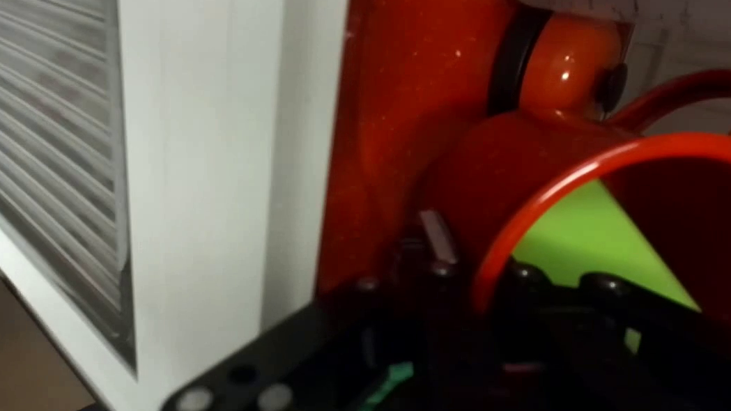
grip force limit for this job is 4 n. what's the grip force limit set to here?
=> it's set to 4 n.
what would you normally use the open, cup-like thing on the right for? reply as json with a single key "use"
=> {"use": "holding drinks or small items"}
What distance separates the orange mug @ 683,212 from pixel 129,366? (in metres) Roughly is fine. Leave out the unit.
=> 0.20
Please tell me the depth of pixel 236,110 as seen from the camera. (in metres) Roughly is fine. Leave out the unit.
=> 0.11
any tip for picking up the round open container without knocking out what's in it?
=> grip it gently by the rim or side and keep it from tipping any further.
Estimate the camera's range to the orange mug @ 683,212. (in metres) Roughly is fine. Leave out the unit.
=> 0.18
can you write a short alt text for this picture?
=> a dim, blurry close-up of a red cup-like container with something bright green inside, next to a white frame with slats.
